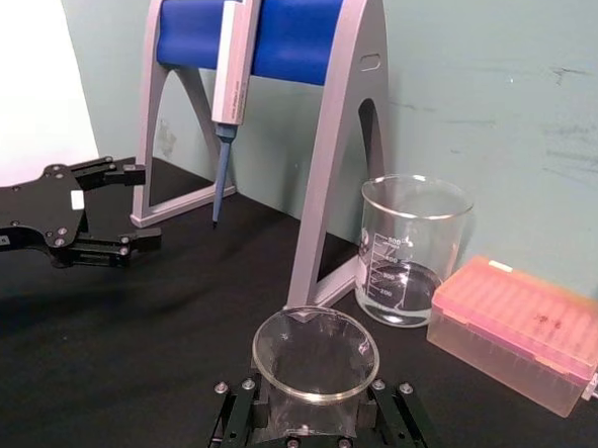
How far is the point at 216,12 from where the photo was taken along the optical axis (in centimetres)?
38.9

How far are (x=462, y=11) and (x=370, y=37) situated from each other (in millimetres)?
92

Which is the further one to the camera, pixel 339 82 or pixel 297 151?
pixel 297 151

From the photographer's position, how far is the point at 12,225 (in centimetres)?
27.0

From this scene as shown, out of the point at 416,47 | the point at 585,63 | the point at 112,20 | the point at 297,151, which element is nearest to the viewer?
the point at 585,63

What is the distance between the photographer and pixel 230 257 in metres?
0.464

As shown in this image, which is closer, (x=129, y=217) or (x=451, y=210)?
(x=451, y=210)

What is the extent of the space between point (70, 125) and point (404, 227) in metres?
0.923

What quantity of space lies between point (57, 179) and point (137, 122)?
54.0cm

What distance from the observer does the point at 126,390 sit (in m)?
0.296

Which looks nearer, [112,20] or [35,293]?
[35,293]

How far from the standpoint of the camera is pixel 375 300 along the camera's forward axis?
362mm

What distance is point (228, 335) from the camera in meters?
0.352

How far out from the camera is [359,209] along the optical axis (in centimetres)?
47.7

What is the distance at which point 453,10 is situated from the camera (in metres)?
0.333

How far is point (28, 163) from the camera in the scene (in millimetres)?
910

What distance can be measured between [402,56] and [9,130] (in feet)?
2.899

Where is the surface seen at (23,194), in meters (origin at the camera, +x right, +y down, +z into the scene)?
(-0.203, -0.022, 0.288)

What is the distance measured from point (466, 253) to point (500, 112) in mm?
139

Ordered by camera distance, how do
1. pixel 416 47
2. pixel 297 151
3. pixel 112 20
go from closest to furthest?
pixel 416 47 → pixel 297 151 → pixel 112 20

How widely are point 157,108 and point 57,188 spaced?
0.219 metres

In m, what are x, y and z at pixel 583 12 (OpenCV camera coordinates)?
(0.197, -0.146, 0.279)

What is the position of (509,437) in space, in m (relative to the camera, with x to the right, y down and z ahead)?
(0.144, 0.146, 0.271)
